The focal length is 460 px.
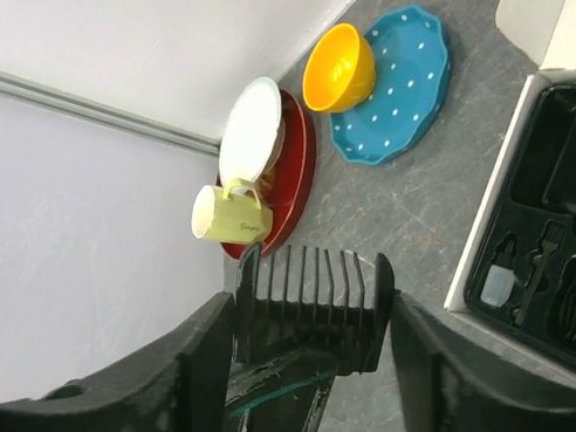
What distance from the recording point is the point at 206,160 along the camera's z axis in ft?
3.44

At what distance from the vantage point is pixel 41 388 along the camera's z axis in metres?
0.71

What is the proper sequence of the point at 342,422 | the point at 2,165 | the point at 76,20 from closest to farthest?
the point at 342,422
the point at 76,20
the point at 2,165

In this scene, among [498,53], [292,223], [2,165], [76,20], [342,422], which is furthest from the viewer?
[2,165]

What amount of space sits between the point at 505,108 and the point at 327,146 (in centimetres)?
28.3

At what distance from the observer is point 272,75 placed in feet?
2.85

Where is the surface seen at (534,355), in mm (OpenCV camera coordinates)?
(178, 100, 312)

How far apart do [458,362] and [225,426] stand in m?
0.09

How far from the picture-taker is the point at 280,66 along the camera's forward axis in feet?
2.79

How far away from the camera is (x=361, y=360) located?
5.72 inches

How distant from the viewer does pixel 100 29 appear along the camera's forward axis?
77.6cm

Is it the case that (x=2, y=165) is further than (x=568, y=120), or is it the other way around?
(x=2, y=165)

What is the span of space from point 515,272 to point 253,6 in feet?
1.95

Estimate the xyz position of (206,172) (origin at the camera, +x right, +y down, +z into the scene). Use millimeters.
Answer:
(-179, -95, 1036)

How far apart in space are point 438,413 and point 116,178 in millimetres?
904

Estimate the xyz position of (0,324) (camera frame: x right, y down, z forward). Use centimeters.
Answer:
(-43.7, 16.7, 71.5)

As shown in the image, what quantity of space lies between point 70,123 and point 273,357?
2.897ft

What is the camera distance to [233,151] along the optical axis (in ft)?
2.82

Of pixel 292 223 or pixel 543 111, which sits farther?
pixel 292 223

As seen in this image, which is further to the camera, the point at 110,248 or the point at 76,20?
the point at 110,248

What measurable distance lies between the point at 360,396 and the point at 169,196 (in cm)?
60.2

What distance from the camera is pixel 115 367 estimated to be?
3.60 inches

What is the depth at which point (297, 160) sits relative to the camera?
2.370 feet
